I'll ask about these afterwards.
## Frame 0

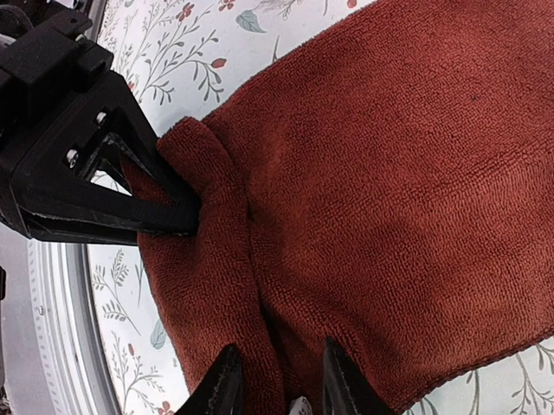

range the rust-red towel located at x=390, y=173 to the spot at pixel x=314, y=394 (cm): 8.9
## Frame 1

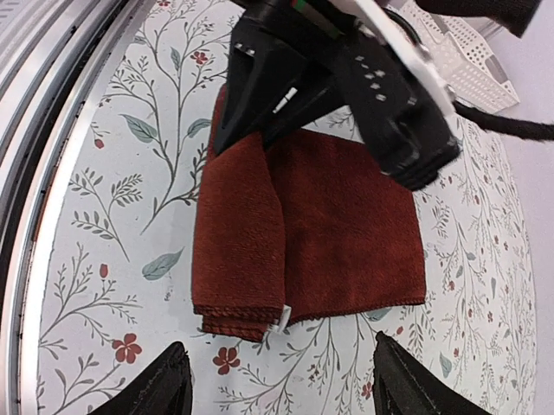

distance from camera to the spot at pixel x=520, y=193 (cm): 47.5
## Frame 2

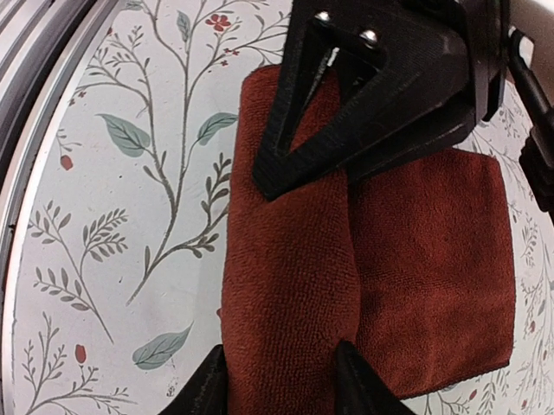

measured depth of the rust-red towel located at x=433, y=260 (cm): 14.4
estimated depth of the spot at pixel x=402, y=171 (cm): 15.3
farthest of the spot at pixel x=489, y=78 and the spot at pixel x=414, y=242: spot at pixel x=414, y=242
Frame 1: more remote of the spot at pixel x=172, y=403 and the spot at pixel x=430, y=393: spot at pixel x=172, y=403
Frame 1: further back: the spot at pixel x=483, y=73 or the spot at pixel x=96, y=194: spot at pixel x=483, y=73
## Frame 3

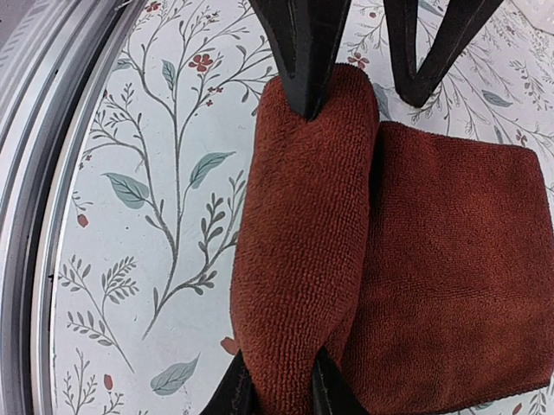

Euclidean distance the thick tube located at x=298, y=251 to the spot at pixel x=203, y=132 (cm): 10.1
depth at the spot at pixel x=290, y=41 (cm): 9.7
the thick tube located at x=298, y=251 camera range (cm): 8.4
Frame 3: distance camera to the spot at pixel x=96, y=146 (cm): 15.1
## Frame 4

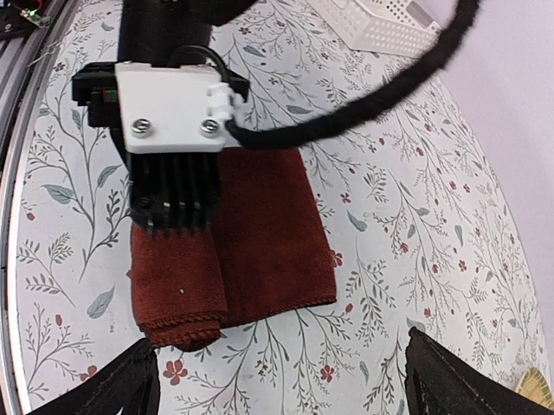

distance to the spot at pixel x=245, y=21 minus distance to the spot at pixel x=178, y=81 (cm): 26.8
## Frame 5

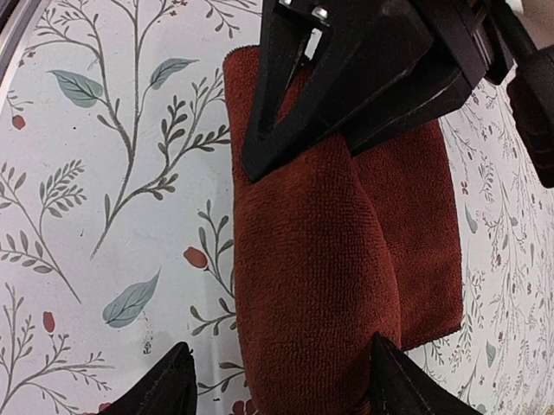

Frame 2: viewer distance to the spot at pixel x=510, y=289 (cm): 15.2
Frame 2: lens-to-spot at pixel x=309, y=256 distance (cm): 9.1
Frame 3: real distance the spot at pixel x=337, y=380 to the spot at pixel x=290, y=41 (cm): 11.1
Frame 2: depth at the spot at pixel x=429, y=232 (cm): 14.8
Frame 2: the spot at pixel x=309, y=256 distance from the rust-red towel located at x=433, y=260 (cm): 9.4
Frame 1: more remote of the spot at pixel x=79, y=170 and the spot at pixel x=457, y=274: spot at pixel x=457, y=274
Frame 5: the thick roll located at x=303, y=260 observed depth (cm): 8.2
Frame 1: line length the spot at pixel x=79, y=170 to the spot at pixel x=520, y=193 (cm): 71.4
